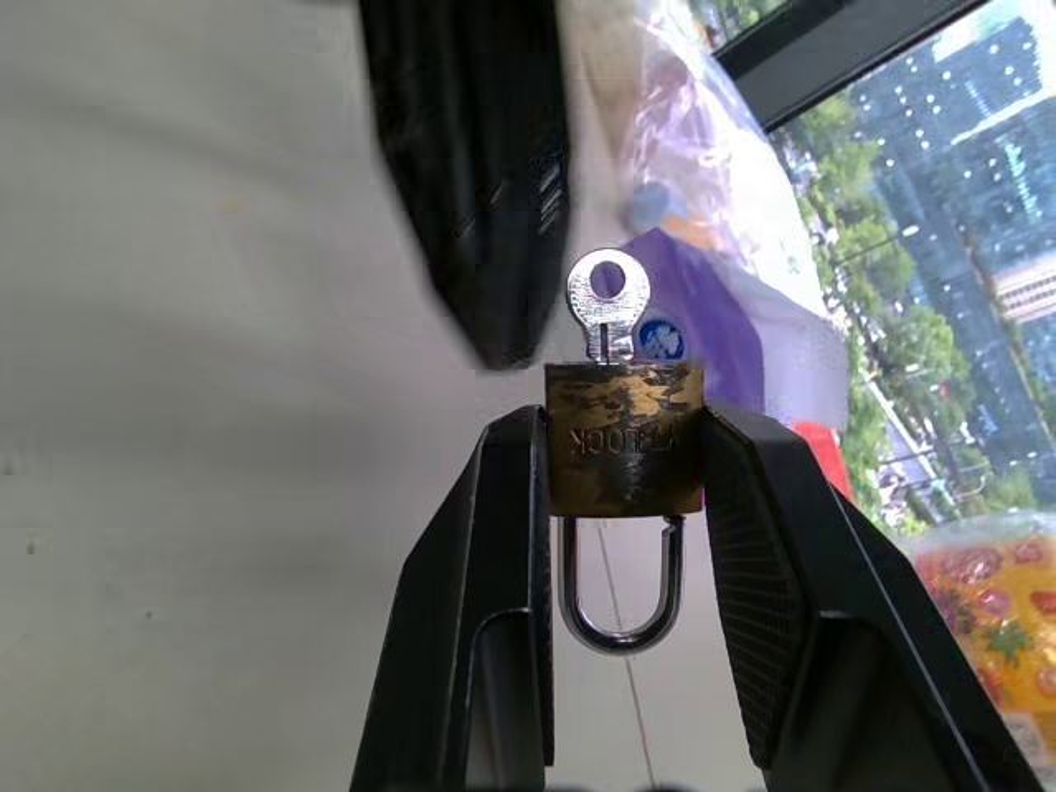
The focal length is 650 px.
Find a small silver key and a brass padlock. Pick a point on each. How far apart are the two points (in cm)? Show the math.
Small silver key: at (606, 301), depth ≈ 10.2 cm
Brass padlock: at (626, 436), depth ≈ 9.4 cm
Offset in the image plane ≈ 2.1 cm
Depth offset = 10.2 - 9.4 = 0.8 cm
Straight-line distance = √(offset in the image plane² + depth offset²) = √(2.1² + 0.8²) = 2.2 cm
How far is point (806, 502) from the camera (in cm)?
6.8
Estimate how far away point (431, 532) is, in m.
0.070
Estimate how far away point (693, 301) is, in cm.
30.3
